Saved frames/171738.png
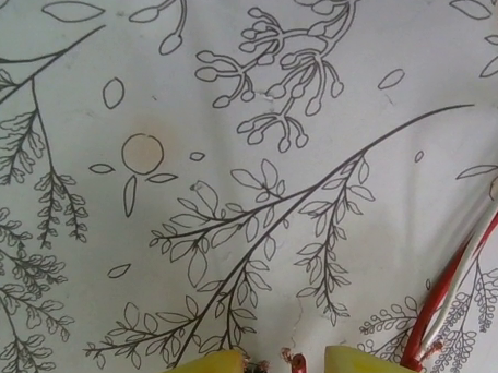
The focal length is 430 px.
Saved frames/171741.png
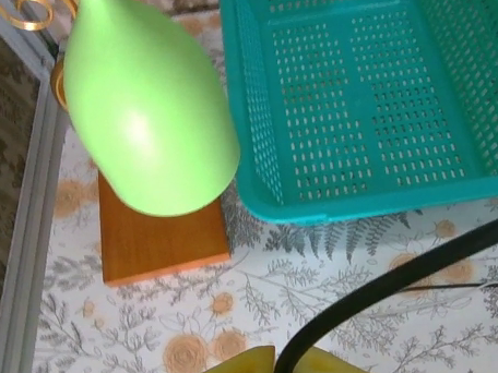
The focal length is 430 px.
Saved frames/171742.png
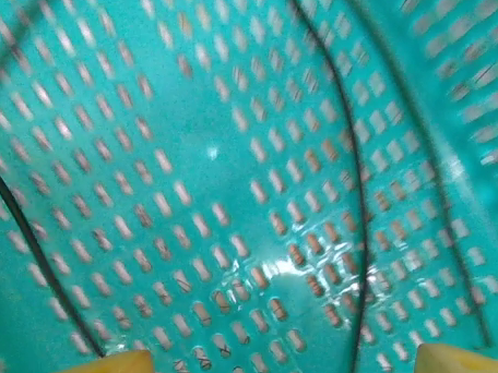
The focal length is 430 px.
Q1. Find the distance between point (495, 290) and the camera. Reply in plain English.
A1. It's about 18.4 cm away.

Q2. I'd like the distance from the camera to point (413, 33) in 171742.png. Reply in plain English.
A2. Around 18.2 cm.

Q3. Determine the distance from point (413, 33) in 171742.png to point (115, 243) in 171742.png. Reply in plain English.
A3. Somewhere around 15.2 cm.

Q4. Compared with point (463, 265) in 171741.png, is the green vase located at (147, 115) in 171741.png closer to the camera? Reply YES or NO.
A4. YES

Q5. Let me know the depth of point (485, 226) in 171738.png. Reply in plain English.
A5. Its depth is about 10.6 cm.

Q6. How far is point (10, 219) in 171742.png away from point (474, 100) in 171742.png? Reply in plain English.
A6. Around 19.0 cm, point to point.

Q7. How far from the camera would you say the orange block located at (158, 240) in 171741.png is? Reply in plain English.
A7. The depth is 41.0 cm.

